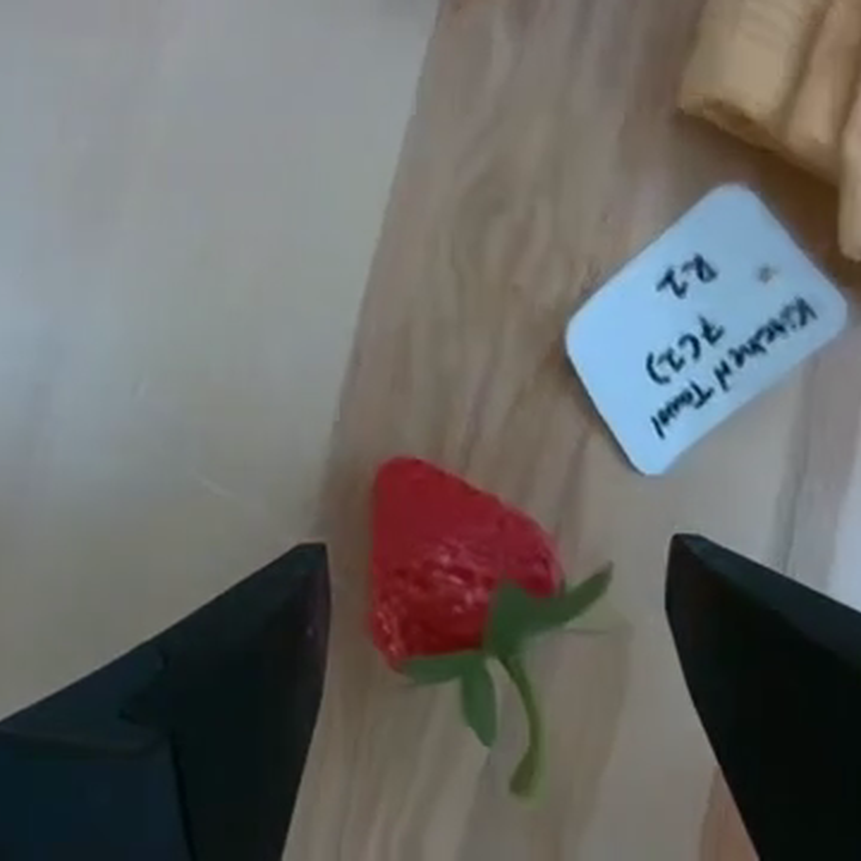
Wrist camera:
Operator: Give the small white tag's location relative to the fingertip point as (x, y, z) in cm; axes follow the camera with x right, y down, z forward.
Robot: (4.6, -4.3, 3.8)
